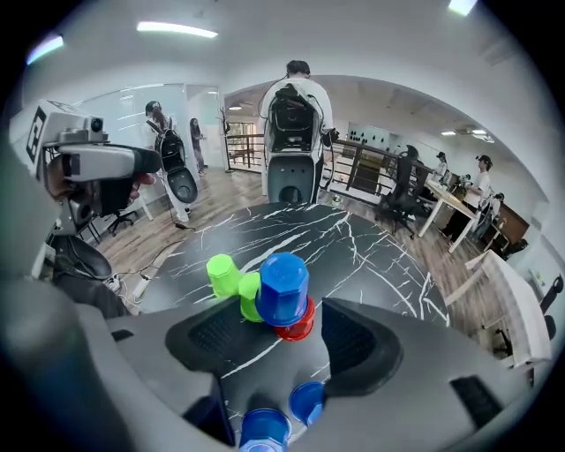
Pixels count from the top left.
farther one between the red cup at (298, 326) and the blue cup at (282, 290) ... red cup
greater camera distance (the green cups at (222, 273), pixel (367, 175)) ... pixel (367, 175)
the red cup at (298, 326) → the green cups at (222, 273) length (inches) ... 5.7
